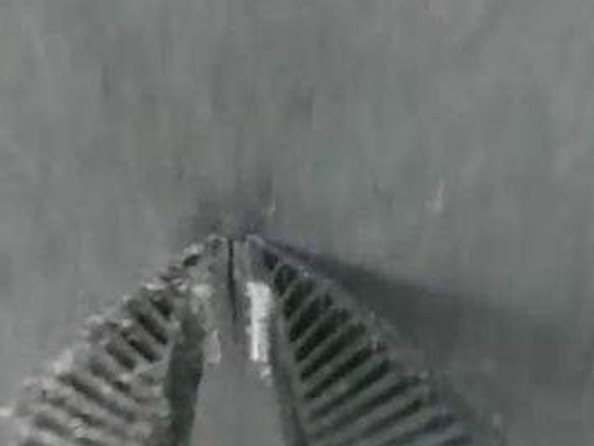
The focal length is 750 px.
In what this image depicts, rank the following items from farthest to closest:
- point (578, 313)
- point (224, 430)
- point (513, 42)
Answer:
point (224, 430), point (578, 313), point (513, 42)

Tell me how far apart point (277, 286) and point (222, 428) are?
39 millimetres

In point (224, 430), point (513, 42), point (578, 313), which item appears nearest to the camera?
point (513, 42)

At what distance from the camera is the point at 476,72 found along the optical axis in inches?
3.55

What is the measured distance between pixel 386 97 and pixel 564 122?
0.87 inches

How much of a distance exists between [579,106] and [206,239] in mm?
55

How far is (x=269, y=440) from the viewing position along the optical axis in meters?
0.135

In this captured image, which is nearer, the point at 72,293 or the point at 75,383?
the point at 75,383

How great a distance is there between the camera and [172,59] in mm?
97

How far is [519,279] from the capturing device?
10.6 cm

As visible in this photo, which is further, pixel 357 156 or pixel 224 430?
pixel 224 430

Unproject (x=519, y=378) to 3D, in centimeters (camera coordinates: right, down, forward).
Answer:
(3.4, 2.4, 11.6)

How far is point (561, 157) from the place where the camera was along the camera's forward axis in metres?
0.094

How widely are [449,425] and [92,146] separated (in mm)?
61

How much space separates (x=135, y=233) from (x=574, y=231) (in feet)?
0.207

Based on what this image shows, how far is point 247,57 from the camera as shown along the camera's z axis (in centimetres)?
9.5

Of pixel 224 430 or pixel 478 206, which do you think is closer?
pixel 478 206

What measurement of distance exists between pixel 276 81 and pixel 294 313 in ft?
0.107

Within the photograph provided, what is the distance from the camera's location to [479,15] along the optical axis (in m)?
0.086

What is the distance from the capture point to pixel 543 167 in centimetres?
9.6

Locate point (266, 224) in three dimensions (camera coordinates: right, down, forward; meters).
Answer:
(-0.004, 0.000, 0.109)

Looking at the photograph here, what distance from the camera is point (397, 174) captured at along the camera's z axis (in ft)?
0.329

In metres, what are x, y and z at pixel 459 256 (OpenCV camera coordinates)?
(0.023, 0.005, 0.106)
